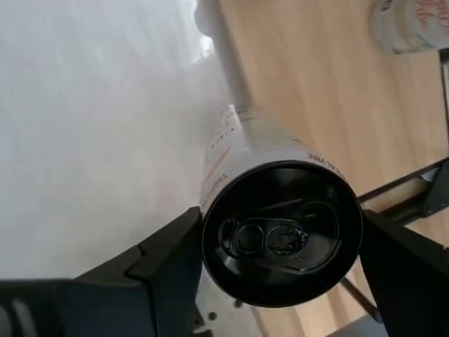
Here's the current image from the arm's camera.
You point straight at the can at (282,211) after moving 0.1 cm to the left and 1.0 cm up.
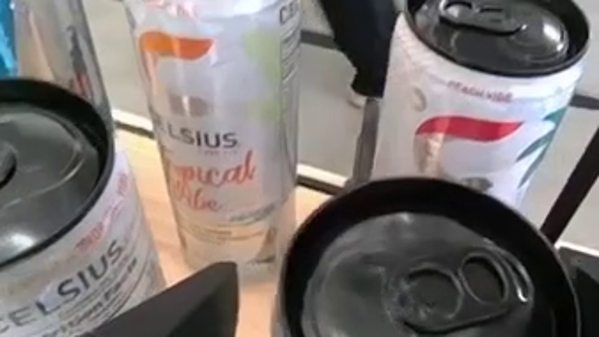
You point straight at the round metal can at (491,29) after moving 2.9 cm to the right and 4.1 cm up.
